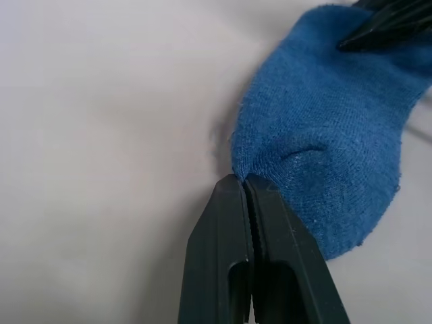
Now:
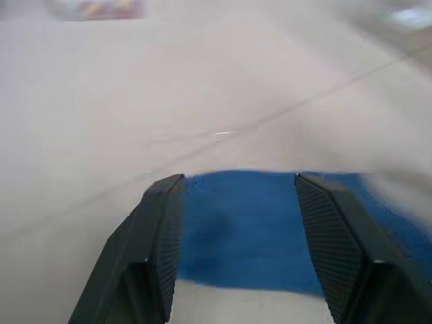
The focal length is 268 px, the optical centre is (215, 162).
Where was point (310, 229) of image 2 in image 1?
on the gripper
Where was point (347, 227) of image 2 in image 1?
on the gripper
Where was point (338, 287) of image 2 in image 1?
on the gripper
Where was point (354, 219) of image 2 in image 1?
on the gripper
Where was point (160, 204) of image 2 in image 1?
on the gripper
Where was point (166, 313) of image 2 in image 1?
on the gripper
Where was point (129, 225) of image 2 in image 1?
on the gripper
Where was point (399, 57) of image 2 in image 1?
out of view
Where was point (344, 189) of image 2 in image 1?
on the gripper
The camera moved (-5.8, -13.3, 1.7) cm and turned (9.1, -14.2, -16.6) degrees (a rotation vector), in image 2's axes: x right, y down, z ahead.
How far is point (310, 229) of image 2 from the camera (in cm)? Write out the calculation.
Match in image 1: it moves with the camera, so can't triangulate
Estimated depth ≈ 8.8 cm
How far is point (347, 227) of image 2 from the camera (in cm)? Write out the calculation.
Match in image 1: it moves with the camera, so can't triangulate
Estimated depth ≈ 6.3 cm
